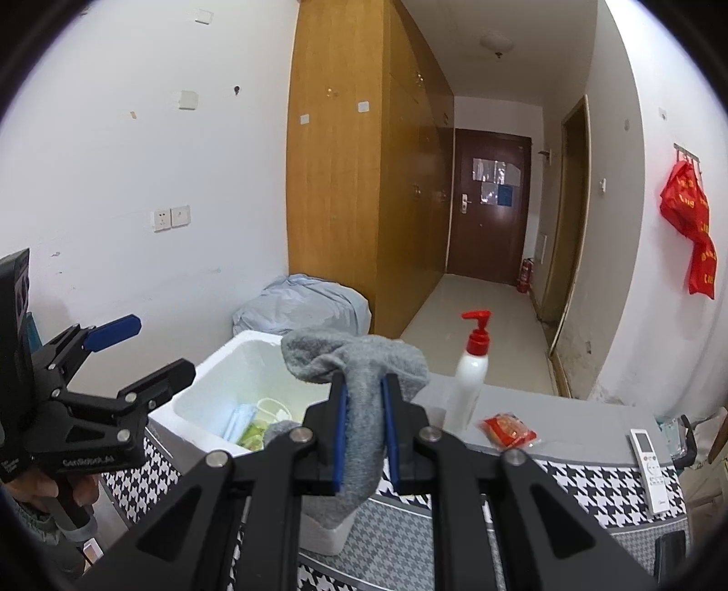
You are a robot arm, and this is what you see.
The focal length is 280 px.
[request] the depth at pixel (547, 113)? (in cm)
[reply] 217.1 cm
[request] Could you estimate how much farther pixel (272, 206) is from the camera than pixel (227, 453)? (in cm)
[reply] 136.5 cm
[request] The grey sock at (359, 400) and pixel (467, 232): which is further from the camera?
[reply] pixel (467, 232)
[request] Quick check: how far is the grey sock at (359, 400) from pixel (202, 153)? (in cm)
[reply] 130.4 cm
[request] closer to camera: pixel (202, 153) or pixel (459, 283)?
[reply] pixel (202, 153)
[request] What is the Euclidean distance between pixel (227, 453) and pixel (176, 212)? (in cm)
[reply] 120.4 cm
